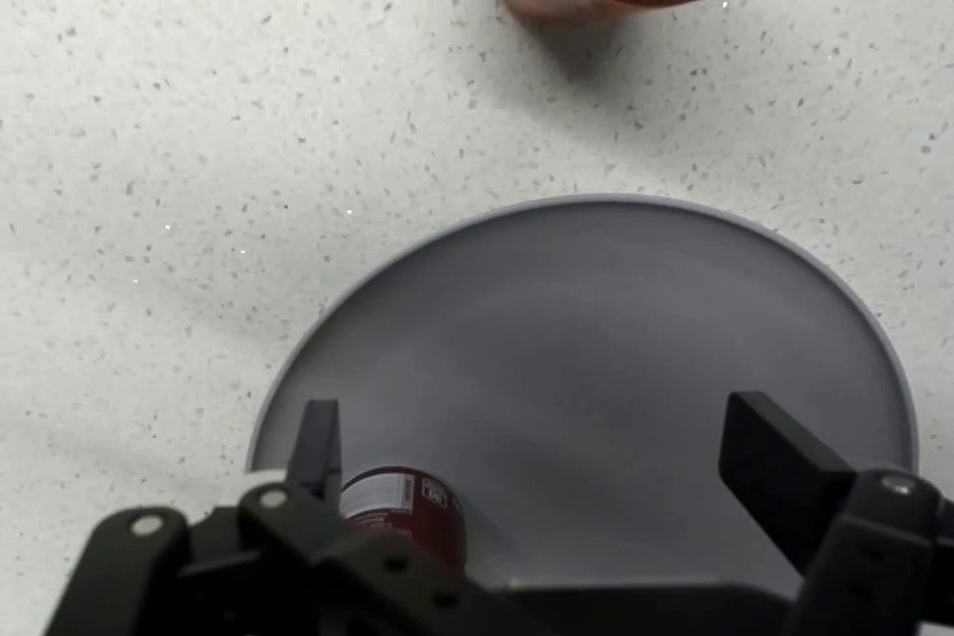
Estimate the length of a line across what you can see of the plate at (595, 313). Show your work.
Real size ≈ 23.7 cm
Edge pixels: (274, 383), (912, 402)
Size in pixels = sqrt((912 - 274)^2 + (402 - 383)^2) = 638 px
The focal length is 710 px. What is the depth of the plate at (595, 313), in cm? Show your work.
Depth = focal length * real size / size in pixels = 710 * 23.7 / 638 = 26.4 cm
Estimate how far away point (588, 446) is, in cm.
28.7
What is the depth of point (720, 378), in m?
0.276
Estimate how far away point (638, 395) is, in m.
0.279
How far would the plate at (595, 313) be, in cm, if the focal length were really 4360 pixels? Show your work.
Depth = focal length * real size / size in pixels = 4360 * 23.7 / 638 = 162.0 cm
